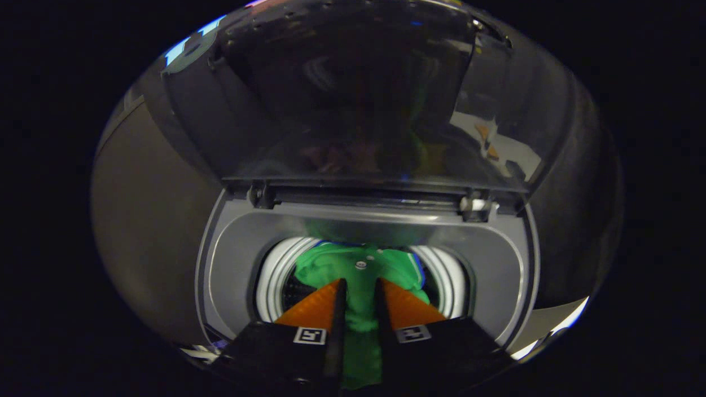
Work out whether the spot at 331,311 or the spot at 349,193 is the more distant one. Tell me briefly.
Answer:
The farther one is the spot at 349,193.
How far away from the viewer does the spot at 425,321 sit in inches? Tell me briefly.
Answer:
I'd estimate 2.9 inches.
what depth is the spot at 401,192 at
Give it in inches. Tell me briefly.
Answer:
Somewhere near 7.9 inches.
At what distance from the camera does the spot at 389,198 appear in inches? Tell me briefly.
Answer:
It's roughly 8.0 inches from the lens.
